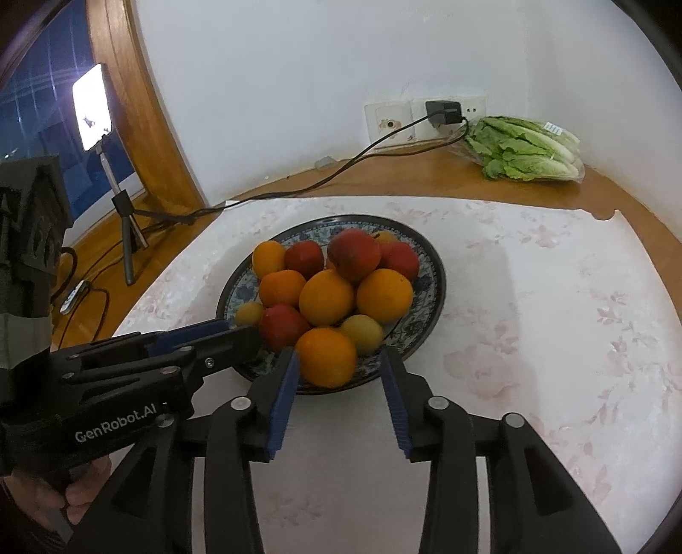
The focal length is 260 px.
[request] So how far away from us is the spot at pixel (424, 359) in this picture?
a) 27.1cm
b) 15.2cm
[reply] b
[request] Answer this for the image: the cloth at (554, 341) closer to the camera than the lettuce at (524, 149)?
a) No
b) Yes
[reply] b
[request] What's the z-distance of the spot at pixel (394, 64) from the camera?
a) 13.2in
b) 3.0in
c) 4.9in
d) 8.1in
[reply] a
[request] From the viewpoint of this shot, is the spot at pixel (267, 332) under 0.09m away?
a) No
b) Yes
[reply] a
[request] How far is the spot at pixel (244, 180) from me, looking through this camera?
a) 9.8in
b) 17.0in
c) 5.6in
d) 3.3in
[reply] b
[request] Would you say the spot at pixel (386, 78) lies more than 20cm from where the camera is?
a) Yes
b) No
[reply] a
